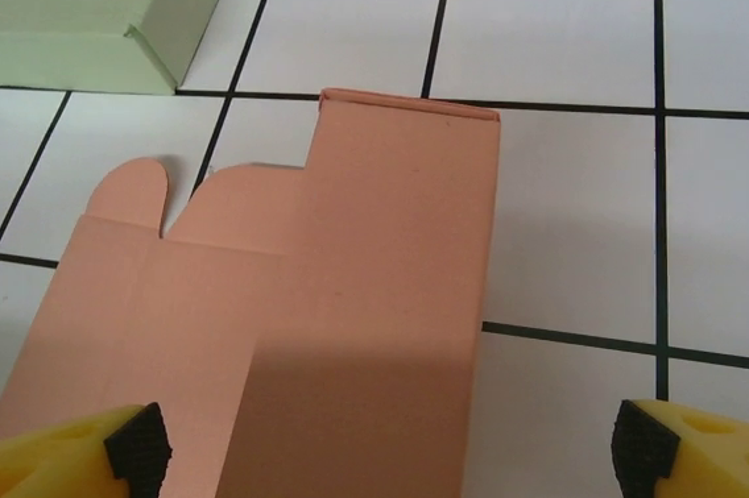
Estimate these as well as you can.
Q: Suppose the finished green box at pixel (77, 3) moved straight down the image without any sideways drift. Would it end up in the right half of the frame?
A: no
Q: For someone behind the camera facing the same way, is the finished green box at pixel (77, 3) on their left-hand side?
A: yes
